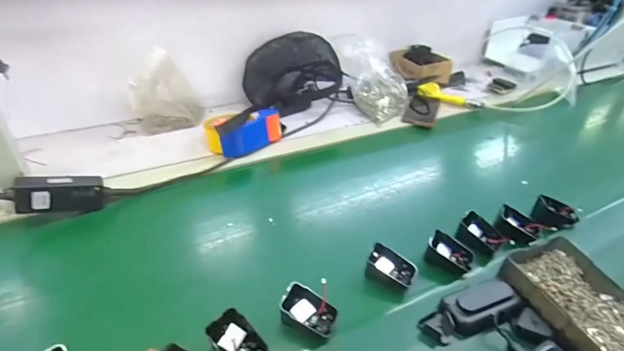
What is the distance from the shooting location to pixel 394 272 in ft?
1.706

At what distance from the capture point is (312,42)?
0.864 m

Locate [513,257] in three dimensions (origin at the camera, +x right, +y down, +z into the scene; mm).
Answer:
(272, 111, 496)

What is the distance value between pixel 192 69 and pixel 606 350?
41.77 inches

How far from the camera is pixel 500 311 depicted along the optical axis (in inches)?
17.93

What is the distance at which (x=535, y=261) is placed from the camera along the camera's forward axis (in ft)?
1.753

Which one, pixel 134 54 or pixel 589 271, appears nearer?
pixel 589 271

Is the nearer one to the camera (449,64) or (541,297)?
(541,297)

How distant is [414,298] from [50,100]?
0.951 m

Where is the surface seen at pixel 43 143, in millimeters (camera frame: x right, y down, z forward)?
(-548, -66, 750)

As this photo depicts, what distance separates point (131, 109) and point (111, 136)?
9.2 centimetres

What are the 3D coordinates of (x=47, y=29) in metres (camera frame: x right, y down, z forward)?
(-0.646, -0.357, 0.897)

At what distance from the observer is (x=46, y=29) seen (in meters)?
0.896

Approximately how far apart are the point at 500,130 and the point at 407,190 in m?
0.470

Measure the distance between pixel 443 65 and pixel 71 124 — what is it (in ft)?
3.355

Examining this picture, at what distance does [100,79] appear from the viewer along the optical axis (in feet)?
3.241

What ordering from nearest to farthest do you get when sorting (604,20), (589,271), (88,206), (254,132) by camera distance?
(589,271), (88,206), (254,132), (604,20)

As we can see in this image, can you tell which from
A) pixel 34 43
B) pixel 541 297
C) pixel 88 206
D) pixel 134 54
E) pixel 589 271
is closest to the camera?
pixel 541 297

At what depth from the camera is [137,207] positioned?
0.691 metres

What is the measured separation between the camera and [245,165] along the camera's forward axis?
29.20 inches

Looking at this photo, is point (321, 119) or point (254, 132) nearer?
point (254, 132)

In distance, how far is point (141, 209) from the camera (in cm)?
69.9

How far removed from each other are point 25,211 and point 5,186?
54 mm
